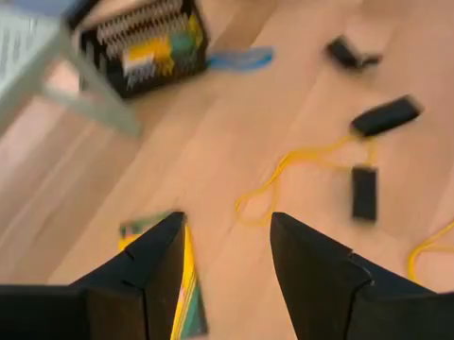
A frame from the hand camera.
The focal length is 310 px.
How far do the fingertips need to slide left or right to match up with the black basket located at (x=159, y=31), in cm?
6 cm to the left.

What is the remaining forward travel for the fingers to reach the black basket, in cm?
35 cm.

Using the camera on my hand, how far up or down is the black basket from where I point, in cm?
9 cm up.

